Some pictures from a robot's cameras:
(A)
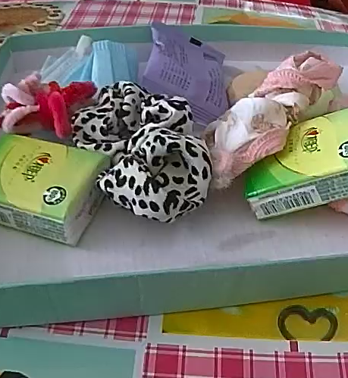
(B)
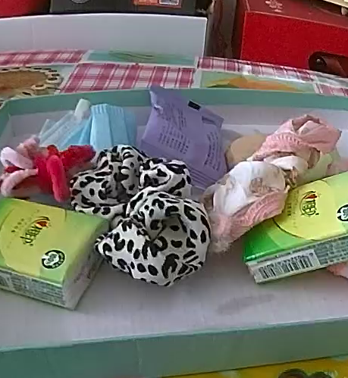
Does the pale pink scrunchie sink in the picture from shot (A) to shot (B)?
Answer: yes
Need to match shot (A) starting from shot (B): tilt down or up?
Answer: down
